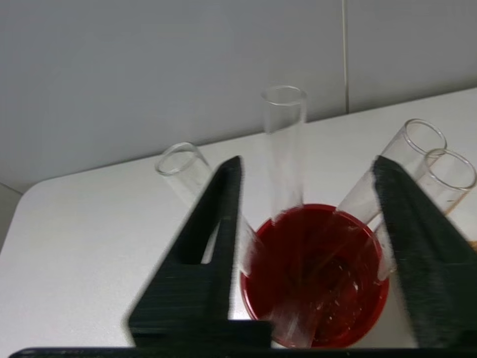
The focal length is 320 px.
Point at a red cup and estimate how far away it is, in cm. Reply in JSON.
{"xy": [316, 260], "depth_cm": 21.1}
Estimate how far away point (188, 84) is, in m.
0.291
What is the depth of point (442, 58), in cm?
30.0
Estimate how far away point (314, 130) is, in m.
0.339
